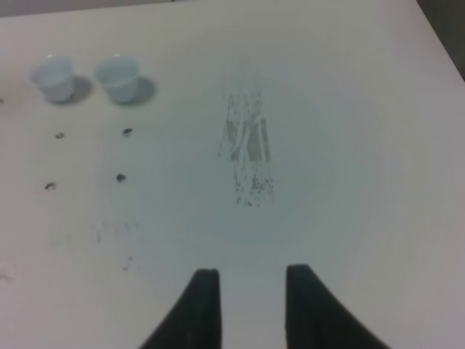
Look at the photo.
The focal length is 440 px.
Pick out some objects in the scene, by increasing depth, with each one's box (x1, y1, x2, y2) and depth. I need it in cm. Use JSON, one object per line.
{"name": "white cup", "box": [94, 55, 140, 103], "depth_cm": 52.4}
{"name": "white cup", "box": [30, 55, 74, 102], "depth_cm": 52.6}

